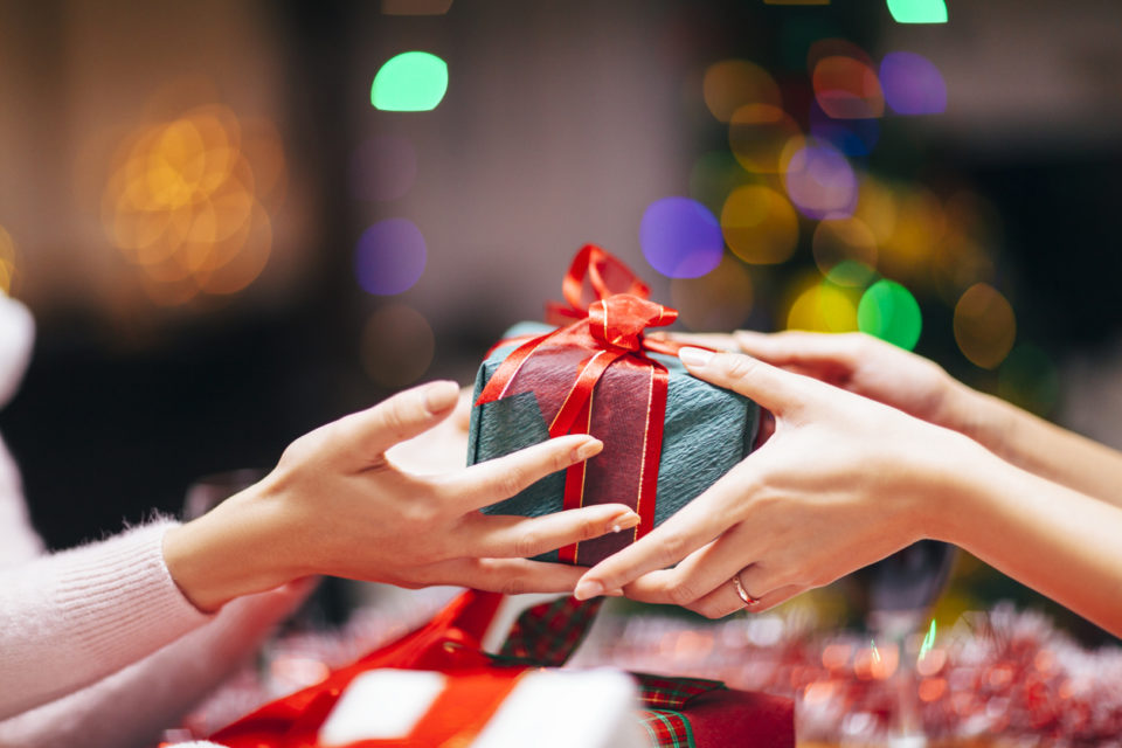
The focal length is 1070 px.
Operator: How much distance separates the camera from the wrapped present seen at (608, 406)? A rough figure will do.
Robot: about 409 mm
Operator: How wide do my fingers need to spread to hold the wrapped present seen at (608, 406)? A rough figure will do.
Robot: about 96 mm
